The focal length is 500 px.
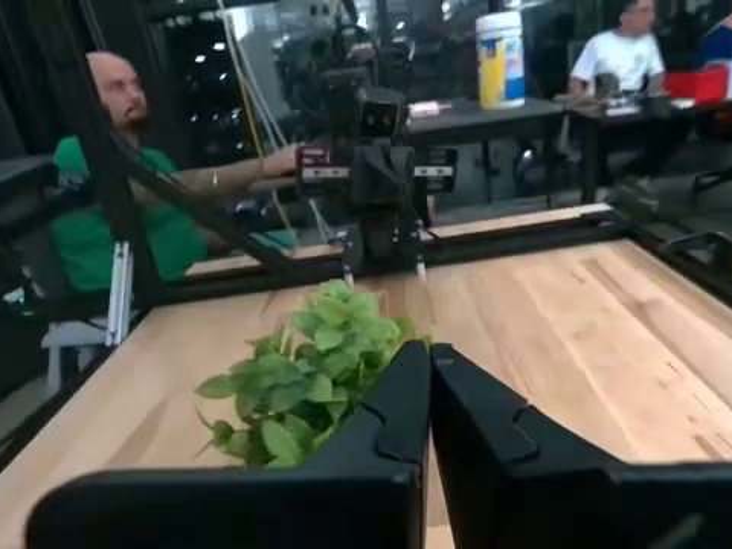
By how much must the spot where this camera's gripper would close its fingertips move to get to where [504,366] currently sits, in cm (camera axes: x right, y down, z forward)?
(11.7, 6.9, 36.0)

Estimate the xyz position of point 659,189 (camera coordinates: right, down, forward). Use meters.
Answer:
(1.899, -0.548, 3.107)

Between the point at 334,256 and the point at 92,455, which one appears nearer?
the point at 92,455

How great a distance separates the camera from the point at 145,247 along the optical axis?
2.445 feet

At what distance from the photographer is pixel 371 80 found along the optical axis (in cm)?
55.3

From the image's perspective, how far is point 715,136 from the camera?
2.86 meters

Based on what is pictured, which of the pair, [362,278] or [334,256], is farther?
[334,256]

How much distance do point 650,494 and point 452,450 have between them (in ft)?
0.16

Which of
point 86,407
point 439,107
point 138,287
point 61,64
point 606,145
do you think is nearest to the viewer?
point 86,407

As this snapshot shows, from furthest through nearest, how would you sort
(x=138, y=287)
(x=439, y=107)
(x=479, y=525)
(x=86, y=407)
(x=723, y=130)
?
(x=723, y=130), (x=439, y=107), (x=138, y=287), (x=86, y=407), (x=479, y=525)

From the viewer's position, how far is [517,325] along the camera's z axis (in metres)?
0.54

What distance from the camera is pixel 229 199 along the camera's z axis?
4.373 feet

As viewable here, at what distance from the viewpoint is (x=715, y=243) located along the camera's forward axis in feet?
1.90

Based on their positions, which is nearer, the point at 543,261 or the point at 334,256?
the point at 543,261

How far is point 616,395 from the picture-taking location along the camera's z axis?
404mm

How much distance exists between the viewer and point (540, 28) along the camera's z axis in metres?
3.01

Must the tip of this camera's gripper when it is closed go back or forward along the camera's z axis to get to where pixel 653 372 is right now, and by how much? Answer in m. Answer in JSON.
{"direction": "forward", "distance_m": 0.314}

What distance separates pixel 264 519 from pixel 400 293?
62.7 cm

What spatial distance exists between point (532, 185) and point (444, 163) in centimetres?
298.2

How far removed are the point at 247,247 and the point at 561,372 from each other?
481 millimetres

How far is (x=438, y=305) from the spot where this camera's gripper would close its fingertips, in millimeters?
508

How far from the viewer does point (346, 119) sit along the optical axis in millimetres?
559

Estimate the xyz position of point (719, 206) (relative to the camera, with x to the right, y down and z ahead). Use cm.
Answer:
(218.6, -42.1, 295.2)

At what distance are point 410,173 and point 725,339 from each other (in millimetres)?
353

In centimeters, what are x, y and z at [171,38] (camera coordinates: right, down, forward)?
(-134.3, -163.3, 347.7)

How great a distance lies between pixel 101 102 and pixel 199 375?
0.40 m

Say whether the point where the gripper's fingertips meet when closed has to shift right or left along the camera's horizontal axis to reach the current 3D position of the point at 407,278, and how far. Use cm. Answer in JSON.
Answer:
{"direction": "right", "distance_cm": 4.5}
